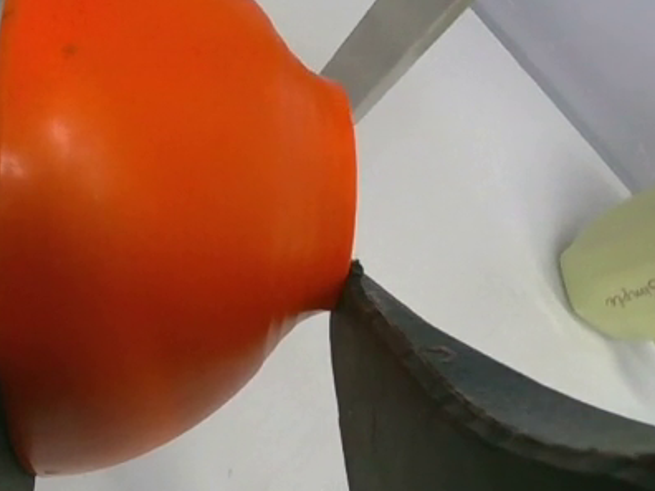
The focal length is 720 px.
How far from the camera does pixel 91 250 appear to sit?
9.3 centimetres

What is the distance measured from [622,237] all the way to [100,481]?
0.921 ft

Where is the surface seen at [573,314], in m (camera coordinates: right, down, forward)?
(0.133, 0.038, 0.431)

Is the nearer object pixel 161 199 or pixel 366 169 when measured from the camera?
pixel 161 199

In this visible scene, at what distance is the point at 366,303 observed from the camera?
126 millimetres

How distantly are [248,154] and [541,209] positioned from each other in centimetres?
36.8

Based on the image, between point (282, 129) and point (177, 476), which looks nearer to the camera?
point (282, 129)

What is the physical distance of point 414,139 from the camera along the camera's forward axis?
1.399ft

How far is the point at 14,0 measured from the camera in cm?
9.2

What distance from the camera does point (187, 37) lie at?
106mm

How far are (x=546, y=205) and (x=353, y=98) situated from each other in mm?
249

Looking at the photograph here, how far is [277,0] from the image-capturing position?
16.49 inches

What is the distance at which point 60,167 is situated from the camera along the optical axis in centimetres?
8.9

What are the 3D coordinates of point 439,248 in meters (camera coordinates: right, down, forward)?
(0.058, 0.001, 0.404)

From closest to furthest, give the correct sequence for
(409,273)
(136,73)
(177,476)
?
(136,73) < (177,476) < (409,273)

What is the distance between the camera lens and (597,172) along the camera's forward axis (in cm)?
48.6

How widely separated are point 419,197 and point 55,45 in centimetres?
33.1

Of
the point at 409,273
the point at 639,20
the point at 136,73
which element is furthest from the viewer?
the point at 639,20

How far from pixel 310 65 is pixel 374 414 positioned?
0.321m

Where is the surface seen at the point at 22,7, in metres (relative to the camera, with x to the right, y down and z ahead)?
(-0.042, -0.033, 0.091)

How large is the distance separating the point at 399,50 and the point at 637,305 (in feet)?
0.768

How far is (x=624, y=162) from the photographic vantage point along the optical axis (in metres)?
0.516

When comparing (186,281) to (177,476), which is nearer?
(186,281)
